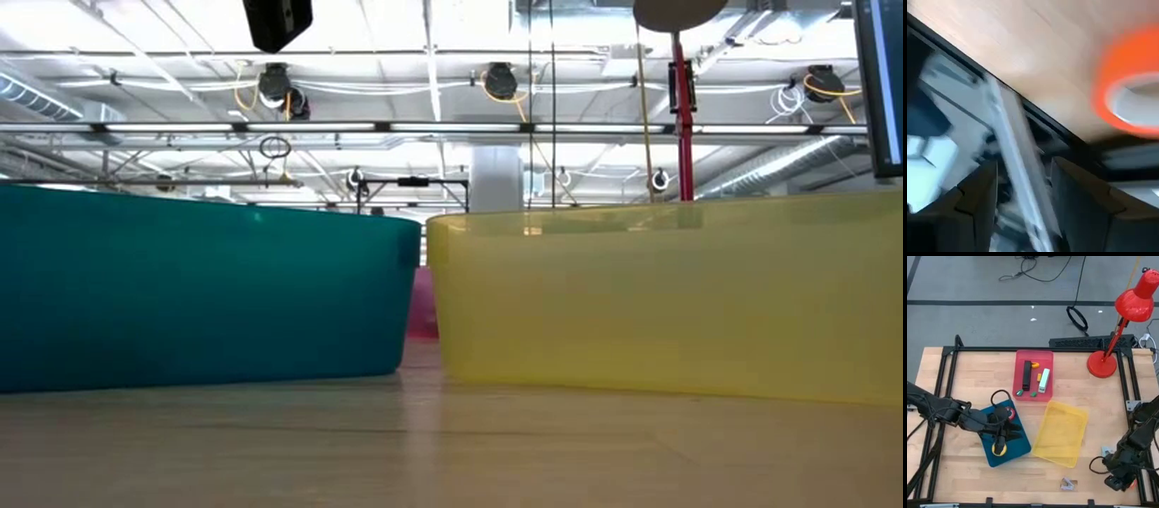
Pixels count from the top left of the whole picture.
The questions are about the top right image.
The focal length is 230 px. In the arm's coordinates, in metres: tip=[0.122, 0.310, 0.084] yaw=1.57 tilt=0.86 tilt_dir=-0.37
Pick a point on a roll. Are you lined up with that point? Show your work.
Roll: at (1158, 91)
Where the gripper would land, going straight down: (1072, 43)
Gap right in the image ≈ 0.059 m
Gap up in the image ≈ -0.008 m
Image right, in the arm's axes = (cos(yaw), sin(yaw)) = (cos(1.57), sin(1.57)) = (0.001, 1.000)
Image up, in the arm's axes = (-sin(yaw), cos(yaw)) = (-1.000, 0.001)
Move = gap right × image right + gap up × image up = 0.059 × (0.001, 1.000) + (-0.008) × (-1.000, 0.001) = (0.008, 0.059) m
Goal = tip + move = (0.122, 0.310) + (0.008, 0.059) = (0.130, 0.369) m
Length of the move = √(0.008² + 0.059²) = 0.060 m
Lined up (within 0.02 m)? 0.060 ≥ 0.02, so no
